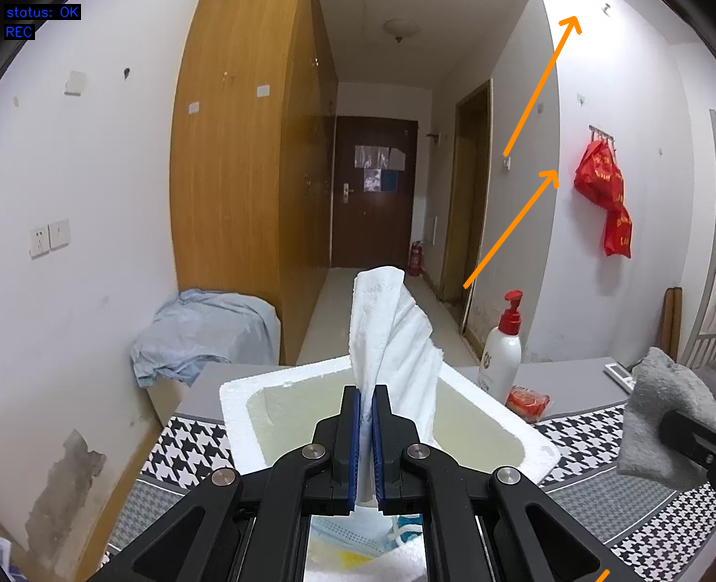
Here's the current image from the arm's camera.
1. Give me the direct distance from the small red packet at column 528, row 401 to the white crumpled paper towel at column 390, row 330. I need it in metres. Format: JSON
{"estimate_m": 0.38}
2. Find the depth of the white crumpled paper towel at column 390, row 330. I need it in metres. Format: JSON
{"estimate_m": 0.14}
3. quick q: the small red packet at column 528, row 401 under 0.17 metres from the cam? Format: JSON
{"estimate": false}
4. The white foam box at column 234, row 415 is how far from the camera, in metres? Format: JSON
{"estimate_m": 0.17}
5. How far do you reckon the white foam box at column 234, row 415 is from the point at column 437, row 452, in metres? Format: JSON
{"estimate_m": 0.14}
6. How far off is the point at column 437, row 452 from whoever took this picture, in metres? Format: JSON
{"estimate_m": 0.07}
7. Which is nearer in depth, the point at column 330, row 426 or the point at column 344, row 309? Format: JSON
{"estimate": "point at column 330, row 426"}
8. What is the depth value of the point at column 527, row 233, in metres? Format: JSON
{"estimate_m": 1.38}
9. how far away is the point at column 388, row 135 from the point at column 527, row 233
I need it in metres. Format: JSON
{"estimate_m": 2.67}
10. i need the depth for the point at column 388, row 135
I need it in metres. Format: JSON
{"estimate_m": 3.38}
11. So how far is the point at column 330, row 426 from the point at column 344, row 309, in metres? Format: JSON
{"estimate_m": 2.55}
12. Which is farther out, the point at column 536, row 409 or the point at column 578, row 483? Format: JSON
{"estimate": "point at column 536, row 409"}
